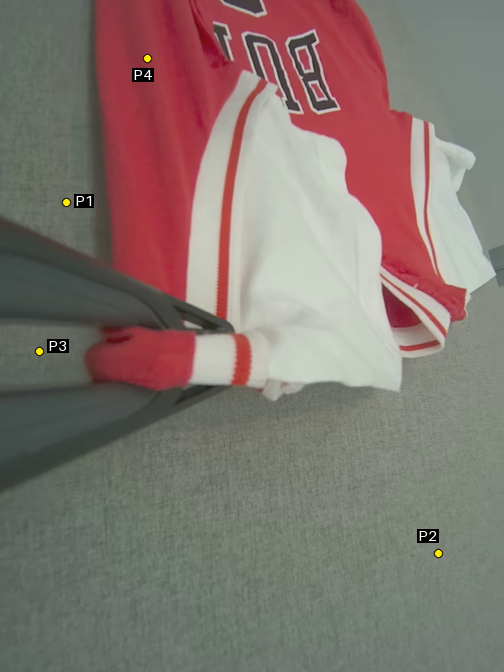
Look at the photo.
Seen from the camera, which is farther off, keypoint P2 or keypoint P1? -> Keypoint P2
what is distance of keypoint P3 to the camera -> 114 millimetres
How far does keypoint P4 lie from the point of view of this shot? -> 147 millimetres
